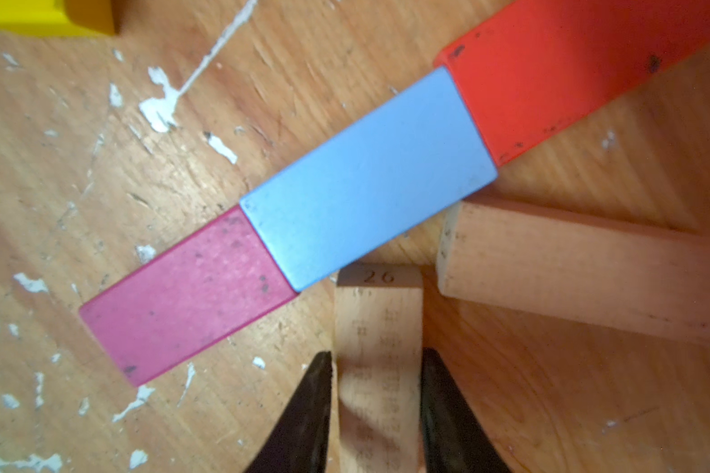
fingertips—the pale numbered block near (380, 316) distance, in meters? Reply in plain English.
The Euclidean distance from the gripper fingertips to the pale numbered block near (380, 316) is 0.024 meters.
